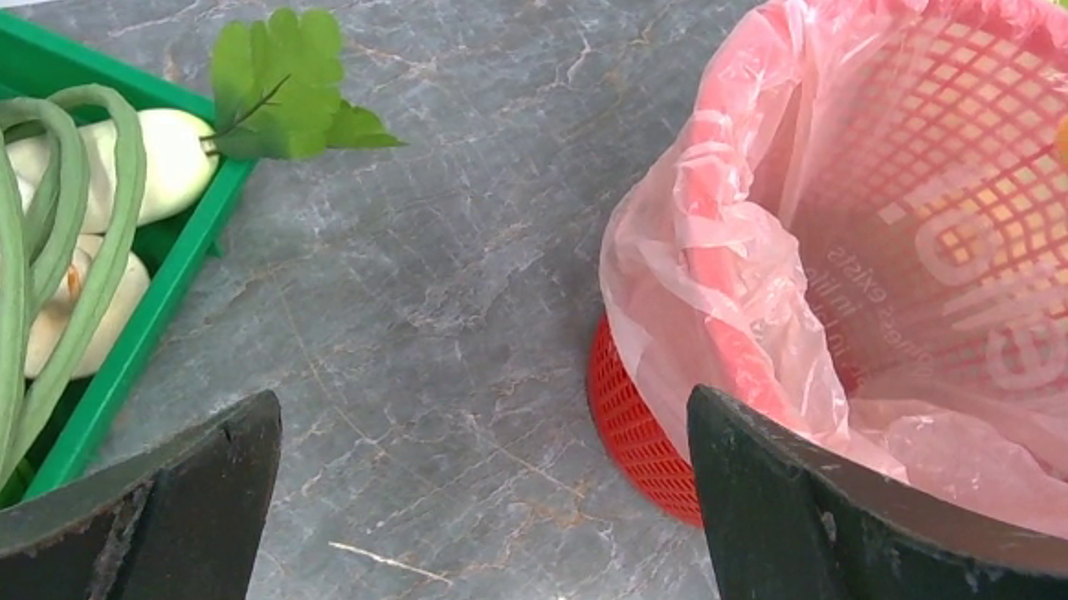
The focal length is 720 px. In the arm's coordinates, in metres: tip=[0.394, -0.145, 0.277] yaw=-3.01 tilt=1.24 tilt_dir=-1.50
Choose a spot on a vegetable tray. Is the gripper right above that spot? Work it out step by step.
Vegetable tray: at (30, 59)
Going straight down, the gripper lands at: (399, 521)
Offset right in the image ≈ -0.209 m
Offset up in the image ≈ 0.227 m
Image right, in the arm's axes = (cos(yaw), sin(yaw)) = (cos(-3.01), sin(-3.01)) = (-0.991, -0.131)
Image up, in the arm's axes = (-sin(yaw), cos(yaw)) = (0.131, -0.991)
Move = offset right × image right + offset up × image up = -0.209 × (-0.991, -0.131) + 0.227 × (0.131, -0.991) = (0.237, -0.198) m
New position = tip + move = (0.394, -0.145) + (0.237, -0.198) = (0.631, -0.343) m
Length of the move = √(0.237² + (-0.198)²) = 0.309 m
Lined up (within 0.02 m)? 0.309 ≥ 0.02, so no
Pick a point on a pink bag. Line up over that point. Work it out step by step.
Pink bag: at (841, 250)
Going straight down, the gripper lands at: (399, 521)
Offset right in the image ≈ 0.236 m
Offset up in the image ≈ 0.142 m
Image right, in the arm's axes = (cos(yaw), sin(yaw)) = (cos(-3.01), sin(-3.01)) = (-0.991, -0.131)
Image up, in the arm's axes = (-sin(yaw), cos(yaw)) = (0.131, -0.991)
Move = offset right × image right + offset up × image up = 0.236 × (-0.991, -0.131) + 0.142 × (0.131, -0.991) = (-0.215, -0.172) m
New position = tip + move = (0.394, -0.145) + (-0.215, -0.172) = (0.179, -0.317) m
Length of the move = √((-0.215)² + (-0.172)²) = 0.275 m
Lined up before moving (within 0.02 m)? 0.275 ≥ 0.02, so no
